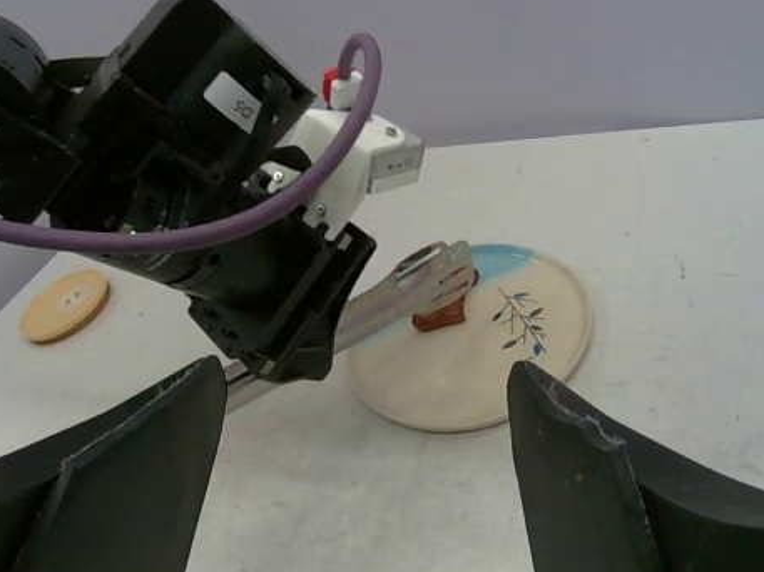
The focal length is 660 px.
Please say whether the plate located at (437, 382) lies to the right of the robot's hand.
Yes
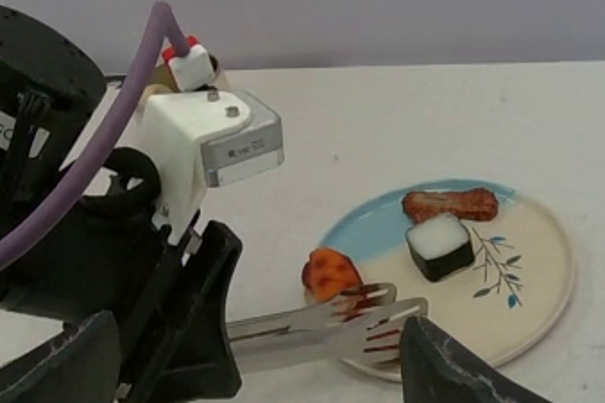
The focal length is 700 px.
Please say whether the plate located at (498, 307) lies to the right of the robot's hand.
Yes
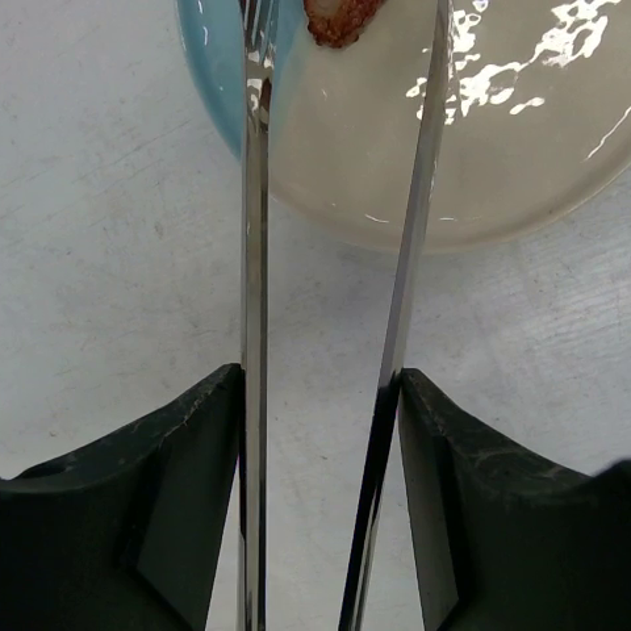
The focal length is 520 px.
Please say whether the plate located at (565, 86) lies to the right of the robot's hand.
Yes
